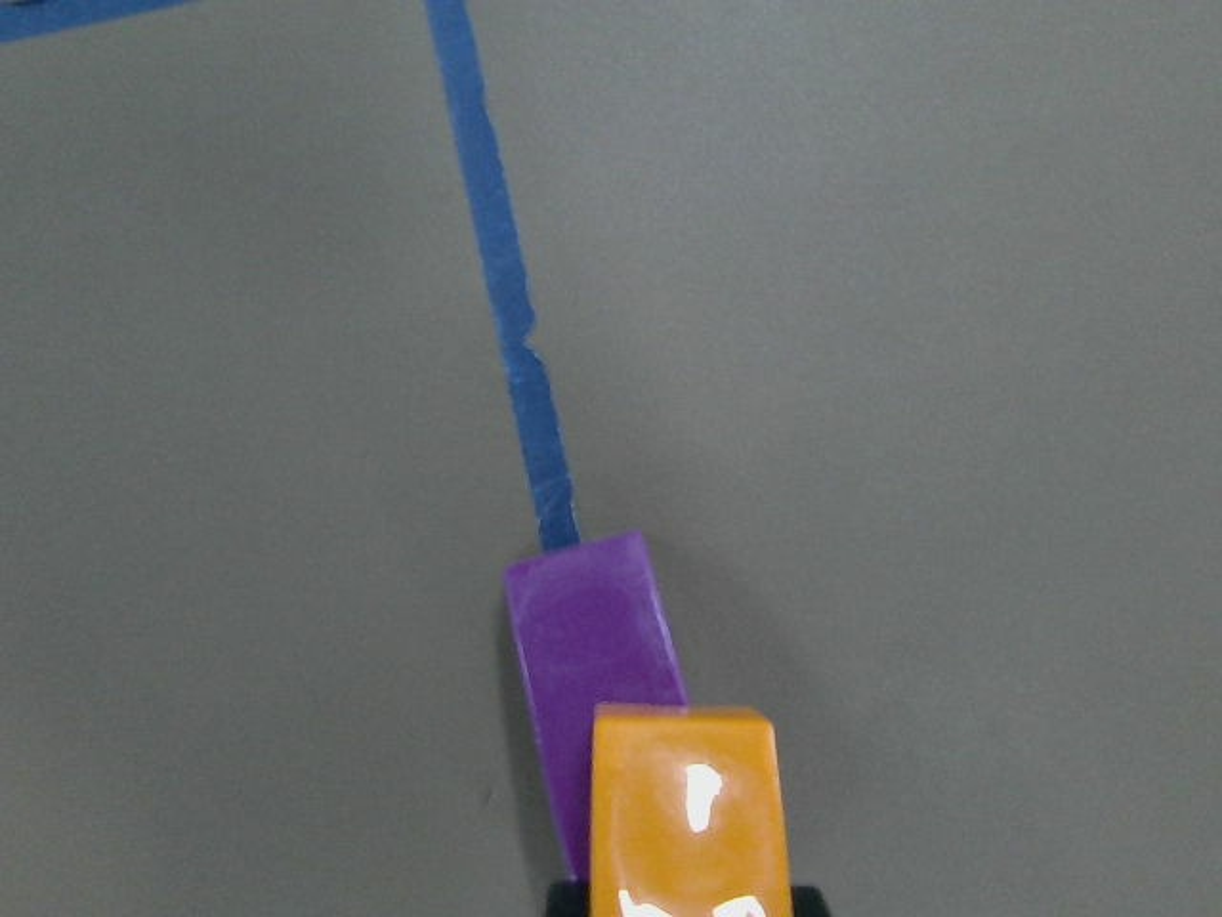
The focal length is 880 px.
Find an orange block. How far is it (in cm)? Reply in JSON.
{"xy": [690, 820], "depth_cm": 14.8}
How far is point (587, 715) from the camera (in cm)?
18.0
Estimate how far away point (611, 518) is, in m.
0.207
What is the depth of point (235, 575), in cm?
20.6
